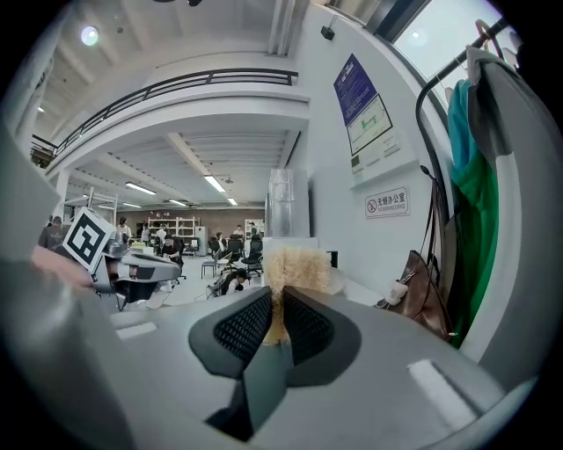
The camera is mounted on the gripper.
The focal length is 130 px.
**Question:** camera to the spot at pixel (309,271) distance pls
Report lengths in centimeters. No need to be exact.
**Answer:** 11 centimeters

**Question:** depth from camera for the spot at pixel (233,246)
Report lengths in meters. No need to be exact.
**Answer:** 3.94 meters

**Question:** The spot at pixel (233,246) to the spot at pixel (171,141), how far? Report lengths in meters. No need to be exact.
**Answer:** 3.16 meters

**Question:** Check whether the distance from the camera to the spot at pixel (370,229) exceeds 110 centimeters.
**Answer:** no

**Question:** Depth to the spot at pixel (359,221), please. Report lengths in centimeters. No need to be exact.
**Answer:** 69 centimeters

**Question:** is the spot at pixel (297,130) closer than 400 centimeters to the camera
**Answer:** yes

